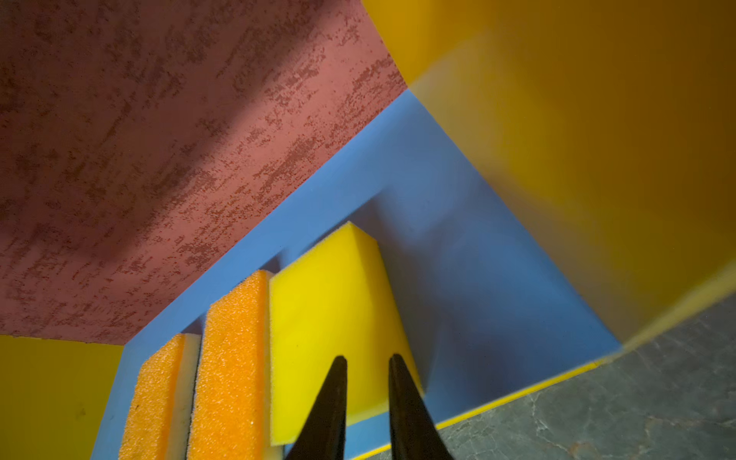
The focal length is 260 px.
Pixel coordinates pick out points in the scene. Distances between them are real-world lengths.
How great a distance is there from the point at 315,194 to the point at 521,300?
17.4cm

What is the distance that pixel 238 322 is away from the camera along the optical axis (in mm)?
191

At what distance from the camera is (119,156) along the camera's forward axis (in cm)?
28.6

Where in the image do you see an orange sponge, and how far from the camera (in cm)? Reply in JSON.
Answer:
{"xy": [230, 358], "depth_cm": 18.0}

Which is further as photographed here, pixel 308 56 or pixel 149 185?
pixel 149 185

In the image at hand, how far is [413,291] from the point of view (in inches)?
5.49

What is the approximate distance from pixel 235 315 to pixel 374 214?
5.03 inches

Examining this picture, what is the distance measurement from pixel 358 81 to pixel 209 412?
30.6 cm

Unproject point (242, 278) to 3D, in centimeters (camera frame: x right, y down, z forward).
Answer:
(-11.6, 5.0, 24.9)

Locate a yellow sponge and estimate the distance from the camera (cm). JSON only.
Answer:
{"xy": [318, 338], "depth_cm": 12.9}

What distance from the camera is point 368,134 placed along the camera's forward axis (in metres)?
0.22

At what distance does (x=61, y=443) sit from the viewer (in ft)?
0.93

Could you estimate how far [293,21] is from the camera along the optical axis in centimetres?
23.7

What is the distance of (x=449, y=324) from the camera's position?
0.12 meters

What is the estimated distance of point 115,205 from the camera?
328 mm

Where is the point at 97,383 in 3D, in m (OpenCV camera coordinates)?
(-0.338, 0.191, 0.329)

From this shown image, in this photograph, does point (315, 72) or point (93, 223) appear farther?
point (93, 223)

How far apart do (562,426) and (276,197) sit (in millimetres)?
377

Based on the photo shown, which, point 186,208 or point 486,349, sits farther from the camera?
point 186,208
